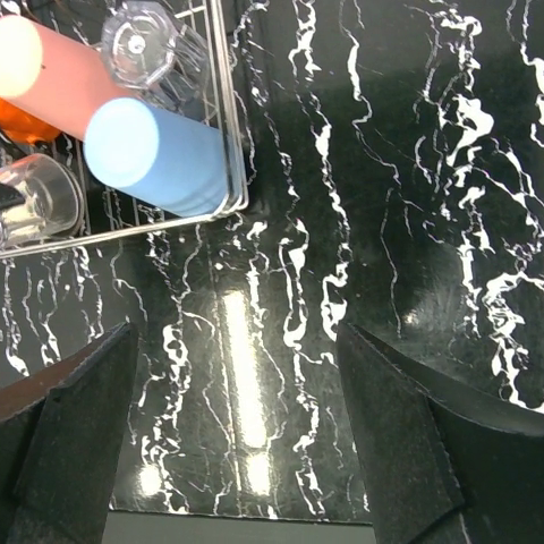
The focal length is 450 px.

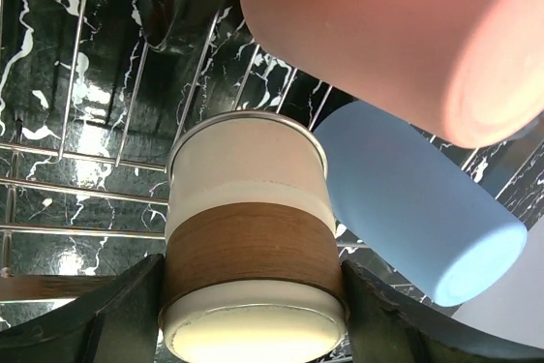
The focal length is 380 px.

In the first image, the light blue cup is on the left.
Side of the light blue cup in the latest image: right.
